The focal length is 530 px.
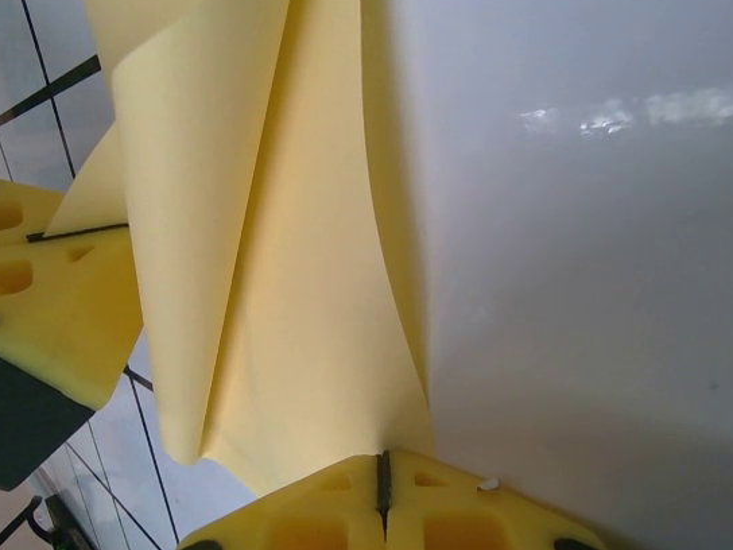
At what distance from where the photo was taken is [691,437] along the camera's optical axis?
5.4cm

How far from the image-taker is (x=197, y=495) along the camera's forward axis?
0.18 metres

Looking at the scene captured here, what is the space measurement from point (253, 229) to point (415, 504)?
5.7cm

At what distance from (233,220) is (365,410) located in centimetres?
4.0

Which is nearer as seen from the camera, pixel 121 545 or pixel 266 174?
pixel 266 174

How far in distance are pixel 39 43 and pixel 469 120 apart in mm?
163

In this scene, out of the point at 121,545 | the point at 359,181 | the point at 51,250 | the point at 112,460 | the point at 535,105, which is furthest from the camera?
the point at 121,545

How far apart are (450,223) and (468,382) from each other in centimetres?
2.3

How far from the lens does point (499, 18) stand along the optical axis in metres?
0.06

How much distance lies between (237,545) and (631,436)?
48mm

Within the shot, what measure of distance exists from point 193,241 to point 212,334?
1.02 inches

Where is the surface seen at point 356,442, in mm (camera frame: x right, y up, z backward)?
(-2, -31, -98)

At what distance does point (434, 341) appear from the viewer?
77 mm

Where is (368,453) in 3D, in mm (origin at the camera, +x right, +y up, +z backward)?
(0, -32, -96)

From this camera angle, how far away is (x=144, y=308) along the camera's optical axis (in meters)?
0.11

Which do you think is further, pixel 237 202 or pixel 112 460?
pixel 112 460

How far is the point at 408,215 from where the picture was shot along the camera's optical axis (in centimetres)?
7.4

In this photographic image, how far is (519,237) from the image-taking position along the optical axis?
6.2cm

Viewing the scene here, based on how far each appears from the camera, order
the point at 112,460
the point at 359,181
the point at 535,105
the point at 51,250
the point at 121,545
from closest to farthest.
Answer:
the point at 535,105 < the point at 359,181 < the point at 51,250 < the point at 112,460 < the point at 121,545

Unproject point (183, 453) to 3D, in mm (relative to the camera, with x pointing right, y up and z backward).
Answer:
(-49, -48, -142)

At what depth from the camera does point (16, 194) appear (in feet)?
0.41

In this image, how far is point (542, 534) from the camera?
2.48 inches

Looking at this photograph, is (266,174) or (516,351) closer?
(516,351)
